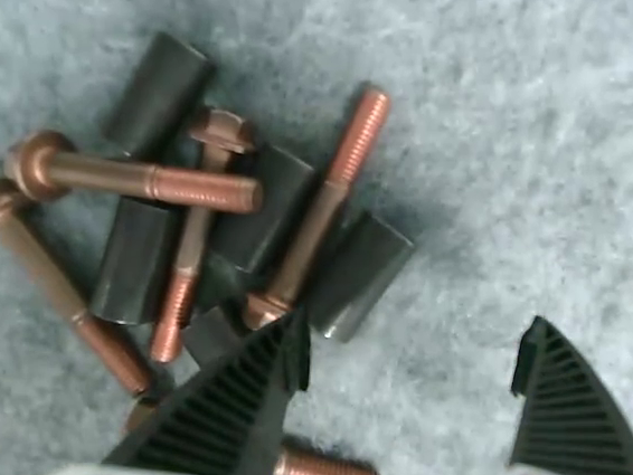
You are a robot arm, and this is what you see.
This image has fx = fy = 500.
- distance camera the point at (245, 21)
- 0.143m
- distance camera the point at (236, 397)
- 0.095m
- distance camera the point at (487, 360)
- 0.141m
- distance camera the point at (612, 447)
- 0.079m
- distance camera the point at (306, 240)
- 0.137m
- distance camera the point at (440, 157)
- 0.139m
